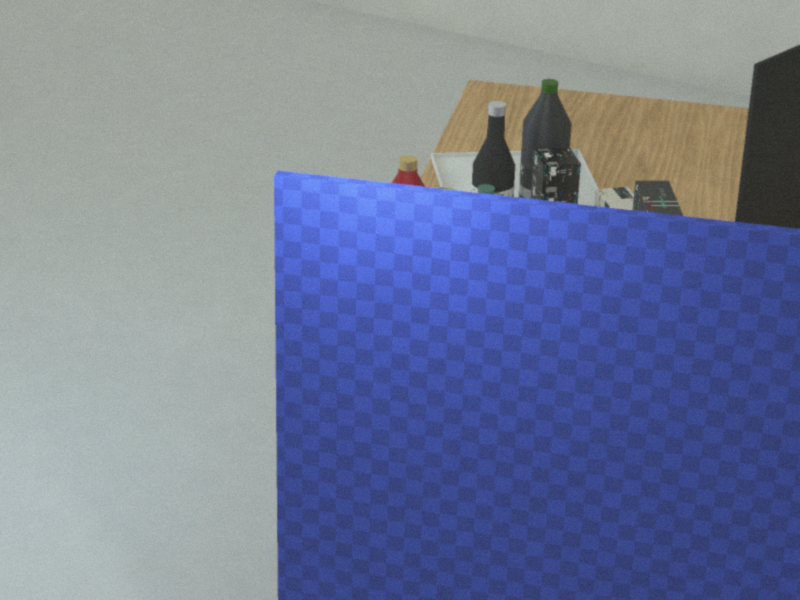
Does the spot at (567,191) lie farther from the camera than the spot at (769,20)? nope
Does the spot at (394,594) lie farther from the camera than the spot at (466,184)? nope
Does the spot at (391,125) lie farther from the camera than the spot at (525,148)? yep
How far away does the spot at (787,219) sit from the point where this was shot? Report lengths in m. 3.23 m.
What is the true 3D distance from the spot at (394,594) to the spot at (769,20)? Report lengths in m. Roughly 3.40 m.
Length of the straight line joining the spot at (787,219) and the spot at (466,184)? Report lengths in m. I'd say 0.68 m.
